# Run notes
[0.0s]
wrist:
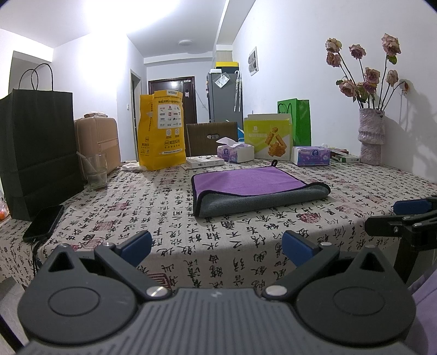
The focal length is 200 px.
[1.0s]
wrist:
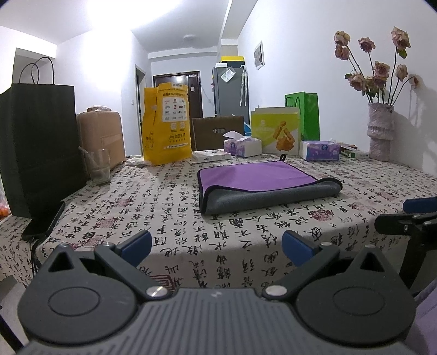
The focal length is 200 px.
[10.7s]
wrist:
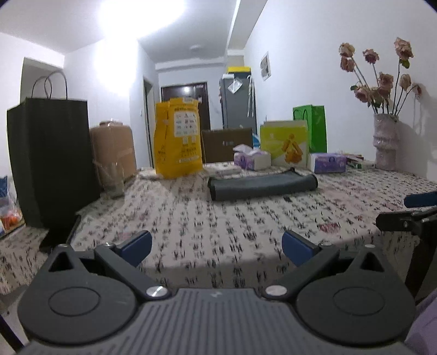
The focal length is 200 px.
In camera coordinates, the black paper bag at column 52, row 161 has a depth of 0.38 m.
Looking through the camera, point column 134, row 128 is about 3.02 m away.
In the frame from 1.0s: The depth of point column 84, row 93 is 2.48 m.
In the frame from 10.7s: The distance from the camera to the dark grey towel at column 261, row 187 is 0.51 m.
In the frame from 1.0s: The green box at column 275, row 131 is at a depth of 0.80 m.
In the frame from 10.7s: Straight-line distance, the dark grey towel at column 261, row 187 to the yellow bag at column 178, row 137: 0.40 m.
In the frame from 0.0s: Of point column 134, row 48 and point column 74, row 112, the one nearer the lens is point column 74, row 112.
